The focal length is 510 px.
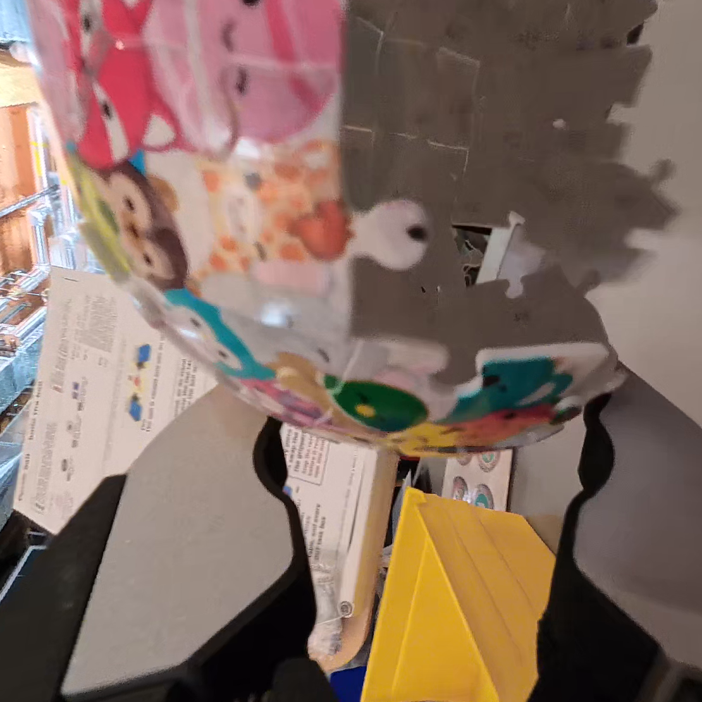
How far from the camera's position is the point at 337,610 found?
41.0 centimetres

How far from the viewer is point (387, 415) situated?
0.223ft

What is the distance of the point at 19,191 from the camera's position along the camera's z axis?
4.814m

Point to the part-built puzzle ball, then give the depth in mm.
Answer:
(253, 117), 47 mm

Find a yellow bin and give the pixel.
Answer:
[456, 603]

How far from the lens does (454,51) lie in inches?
1.67

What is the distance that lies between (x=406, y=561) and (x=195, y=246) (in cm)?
39.4

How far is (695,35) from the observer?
292 mm

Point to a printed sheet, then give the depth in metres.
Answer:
(108, 380), 0.561 metres

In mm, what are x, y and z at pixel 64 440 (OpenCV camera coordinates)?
(-295, 99, 597)

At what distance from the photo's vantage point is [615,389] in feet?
0.330

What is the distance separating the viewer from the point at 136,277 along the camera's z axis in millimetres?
69

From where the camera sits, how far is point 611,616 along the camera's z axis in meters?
0.058

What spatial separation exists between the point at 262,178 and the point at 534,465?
399mm

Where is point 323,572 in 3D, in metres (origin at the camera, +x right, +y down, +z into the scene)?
(-0.020, 0.186, 0.422)

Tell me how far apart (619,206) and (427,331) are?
0.028 meters

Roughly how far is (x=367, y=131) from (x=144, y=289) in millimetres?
38
